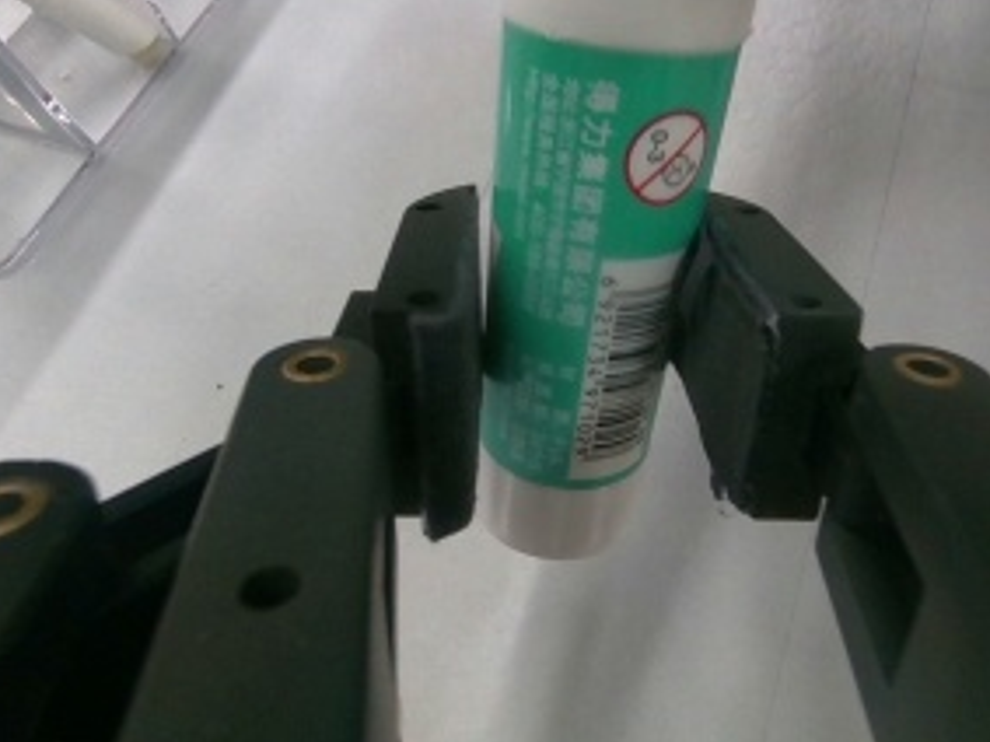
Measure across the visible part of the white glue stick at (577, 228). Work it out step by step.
Real size ≈ 2.3 cm
Endpoints: (496, 219), (690, 242)
Size in pixels = sqrt((690 - 496)^2 + (242 - 219)^2) = 195 px
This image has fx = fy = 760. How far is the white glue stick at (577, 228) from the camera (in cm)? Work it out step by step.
Distance = focal length * real size / size in pixels = 760 * 2.3 / 195 = 9.0 cm
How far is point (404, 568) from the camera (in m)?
0.149
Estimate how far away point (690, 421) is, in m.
0.158
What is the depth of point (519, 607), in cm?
14.4
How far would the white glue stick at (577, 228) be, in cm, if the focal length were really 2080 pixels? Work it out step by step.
Distance = focal length * real size / size in pixels = 2080 * 2.3 / 195 = 24.5 cm
